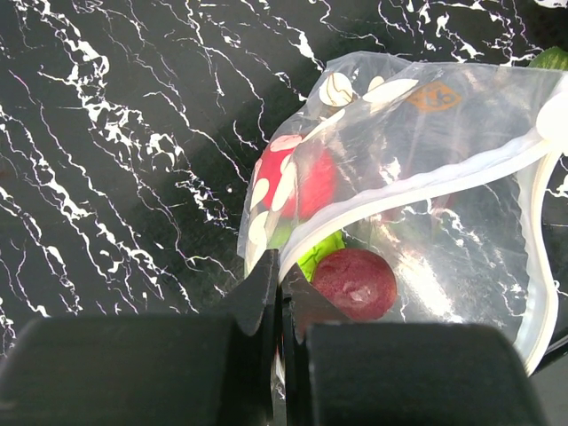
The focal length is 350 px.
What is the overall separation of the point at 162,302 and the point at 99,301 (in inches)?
3.10

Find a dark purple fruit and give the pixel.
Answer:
(355, 282)

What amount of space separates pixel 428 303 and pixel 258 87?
0.285m

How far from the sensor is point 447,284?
0.344m

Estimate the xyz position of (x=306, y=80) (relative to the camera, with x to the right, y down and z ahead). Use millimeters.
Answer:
(22, -142, 360)

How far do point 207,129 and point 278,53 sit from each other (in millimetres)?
110

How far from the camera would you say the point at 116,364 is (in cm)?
3.1

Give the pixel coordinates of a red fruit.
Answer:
(306, 182)

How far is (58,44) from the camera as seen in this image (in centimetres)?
40.0

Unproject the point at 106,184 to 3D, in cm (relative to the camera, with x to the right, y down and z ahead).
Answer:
(-20.5, -3.7, 39.5)

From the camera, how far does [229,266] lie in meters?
0.377

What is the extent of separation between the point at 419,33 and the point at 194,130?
9.92 inches

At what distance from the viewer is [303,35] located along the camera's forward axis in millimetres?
359

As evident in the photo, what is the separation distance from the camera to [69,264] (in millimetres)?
404

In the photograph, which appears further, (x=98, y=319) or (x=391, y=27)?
(x=391, y=27)

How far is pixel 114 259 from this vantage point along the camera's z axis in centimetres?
39.6

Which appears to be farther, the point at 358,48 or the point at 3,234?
the point at 3,234

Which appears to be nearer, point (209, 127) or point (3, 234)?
point (209, 127)

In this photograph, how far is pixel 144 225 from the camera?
0.390 meters
